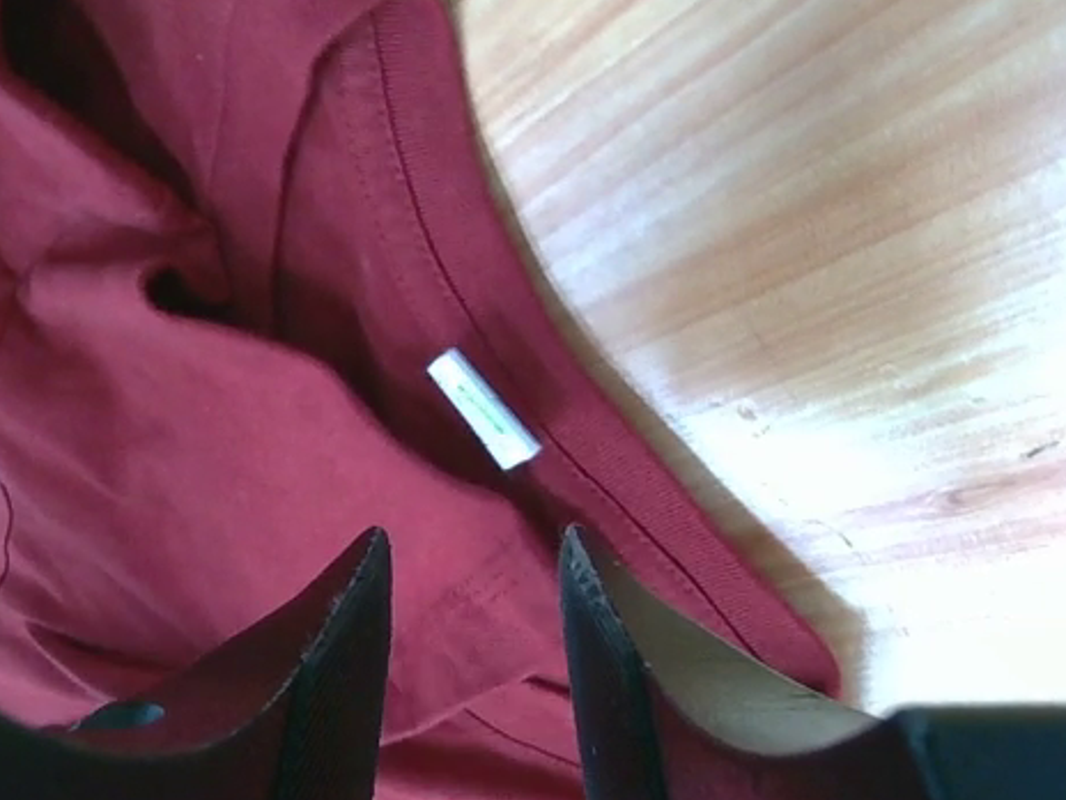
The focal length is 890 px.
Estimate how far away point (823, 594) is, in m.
0.17
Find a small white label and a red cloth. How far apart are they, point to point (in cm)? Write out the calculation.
Small white label: at (501, 433), depth ≈ 17.5 cm
Red cloth: at (97, 387), depth ≈ 23.1 cm
Offset across the image ≈ 10.5 cm
Depth offset = 23.1 - 17.5 = 5.6 cm
Total distance = sqrt(offset across the image^2 + depth offset^2) = sqrt(10.5^2 + 5.6^2) = 11.9 cm
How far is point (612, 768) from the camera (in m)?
0.10
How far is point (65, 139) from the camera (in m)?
0.19
